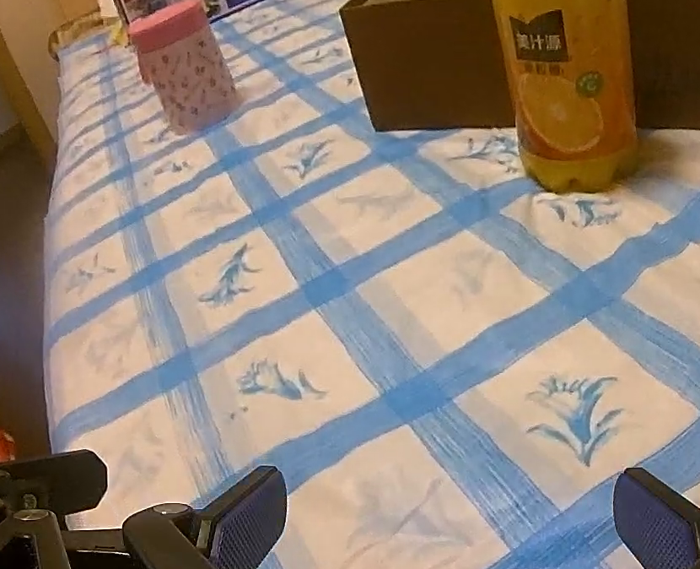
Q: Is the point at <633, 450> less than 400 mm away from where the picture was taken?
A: yes
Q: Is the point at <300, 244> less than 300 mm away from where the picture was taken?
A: no
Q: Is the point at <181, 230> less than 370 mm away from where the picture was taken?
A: no
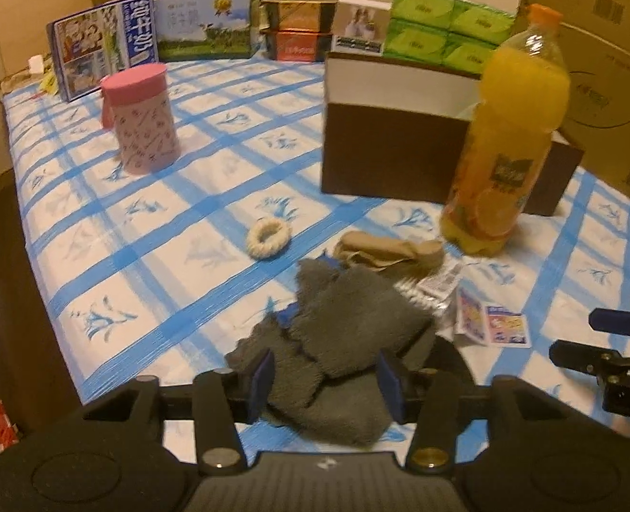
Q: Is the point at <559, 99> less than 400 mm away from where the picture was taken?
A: yes
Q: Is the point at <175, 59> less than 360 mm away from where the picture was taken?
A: no
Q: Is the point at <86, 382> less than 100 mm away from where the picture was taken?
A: no
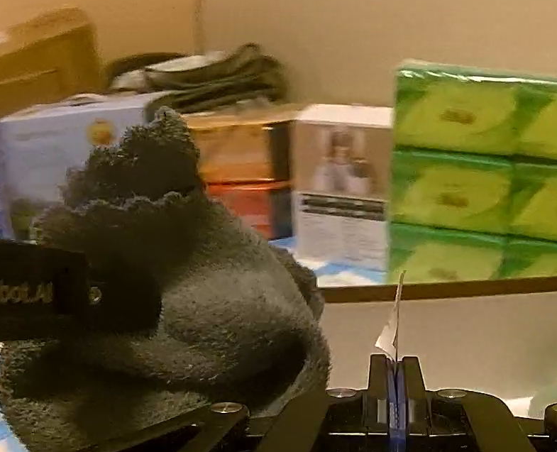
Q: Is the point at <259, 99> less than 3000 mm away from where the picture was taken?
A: yes
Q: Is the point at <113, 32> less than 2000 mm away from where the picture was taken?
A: yes
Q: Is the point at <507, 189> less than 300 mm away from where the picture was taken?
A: no
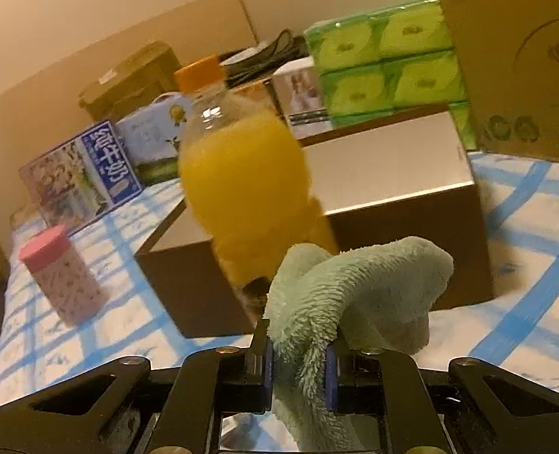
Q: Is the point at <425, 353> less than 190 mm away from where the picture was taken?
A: no
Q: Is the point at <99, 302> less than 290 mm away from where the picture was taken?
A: no
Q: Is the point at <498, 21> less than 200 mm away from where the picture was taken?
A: no
